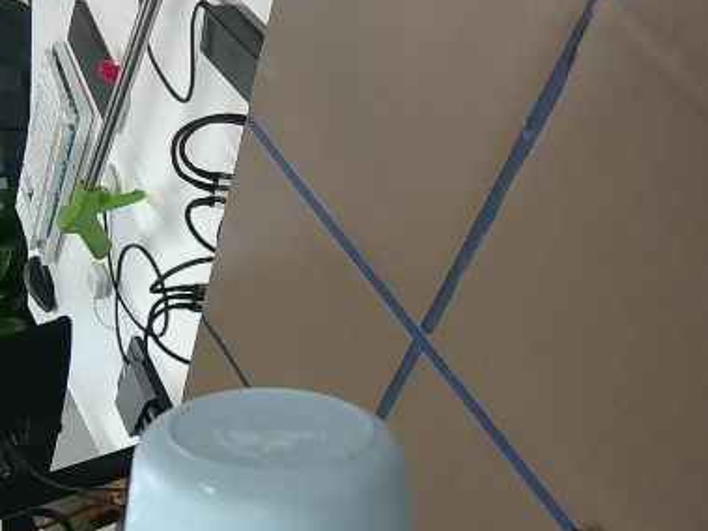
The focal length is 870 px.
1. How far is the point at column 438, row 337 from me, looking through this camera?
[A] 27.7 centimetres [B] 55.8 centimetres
B
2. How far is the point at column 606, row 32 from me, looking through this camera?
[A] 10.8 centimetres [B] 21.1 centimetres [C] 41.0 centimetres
C
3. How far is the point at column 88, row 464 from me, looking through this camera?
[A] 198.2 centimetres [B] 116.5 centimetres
B
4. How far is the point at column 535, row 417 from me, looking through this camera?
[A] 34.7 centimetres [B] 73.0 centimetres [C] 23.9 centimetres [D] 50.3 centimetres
D
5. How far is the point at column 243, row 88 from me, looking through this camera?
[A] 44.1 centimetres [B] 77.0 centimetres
B
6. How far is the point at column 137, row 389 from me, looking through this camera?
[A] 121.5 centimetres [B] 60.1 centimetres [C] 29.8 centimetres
A
